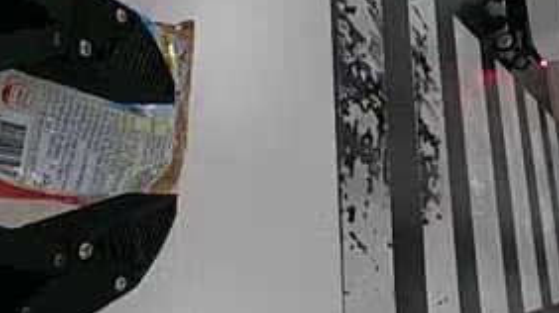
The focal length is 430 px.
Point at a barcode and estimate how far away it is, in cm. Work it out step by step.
Position in the image: (8, 137)
Edges: (2, 173), (10, 122)
Span in pixels = sqrt((10 - 2)^2 + (173 - 122)^2) = 52 px
Physical span: about 3.0 cm
Depth = focal length * physical span / span in pixels = 430 * 3.0 / 52 = 24.8 cm
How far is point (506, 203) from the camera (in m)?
3.516
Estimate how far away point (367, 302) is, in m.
1.833
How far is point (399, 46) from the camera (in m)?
2.469
